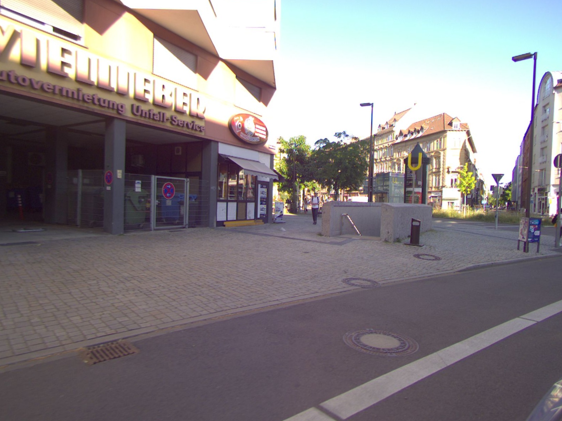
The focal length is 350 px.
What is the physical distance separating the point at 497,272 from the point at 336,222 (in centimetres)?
637

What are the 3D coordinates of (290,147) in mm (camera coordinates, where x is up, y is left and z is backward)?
(6519, -983, -37886)

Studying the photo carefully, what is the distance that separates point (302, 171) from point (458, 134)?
43.7m

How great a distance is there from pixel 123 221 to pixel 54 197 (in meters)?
3.65

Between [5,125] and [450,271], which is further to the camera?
[5,125]

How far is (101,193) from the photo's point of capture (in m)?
11.4

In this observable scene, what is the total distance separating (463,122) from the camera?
6794cm

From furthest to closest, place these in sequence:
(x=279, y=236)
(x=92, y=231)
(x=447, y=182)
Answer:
1. (x=447, y=182)
2. (x=279, y=236)
3. (x=92, y=231)

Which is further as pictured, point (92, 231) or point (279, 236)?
point (279, 236)

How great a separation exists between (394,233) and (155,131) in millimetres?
9828

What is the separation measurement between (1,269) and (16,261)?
0.61 m

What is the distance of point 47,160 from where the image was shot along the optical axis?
13.2 m

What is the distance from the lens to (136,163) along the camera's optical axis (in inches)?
687

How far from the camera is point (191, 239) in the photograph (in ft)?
35.1

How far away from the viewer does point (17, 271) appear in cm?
604

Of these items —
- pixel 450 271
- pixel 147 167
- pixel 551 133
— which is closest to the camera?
pixel 450 271

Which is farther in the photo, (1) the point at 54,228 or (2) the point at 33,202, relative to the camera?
(2) the point at 33,202

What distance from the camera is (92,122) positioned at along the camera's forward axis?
12.7m

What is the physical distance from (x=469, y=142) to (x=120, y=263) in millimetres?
76035

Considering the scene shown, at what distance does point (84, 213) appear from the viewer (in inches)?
476

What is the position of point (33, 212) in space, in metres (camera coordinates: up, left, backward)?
(-0.09, 11.48, -16.40)

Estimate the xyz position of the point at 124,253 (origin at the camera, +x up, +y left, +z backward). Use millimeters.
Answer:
(-932, 3519, -7965)

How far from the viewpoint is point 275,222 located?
18.2 meters
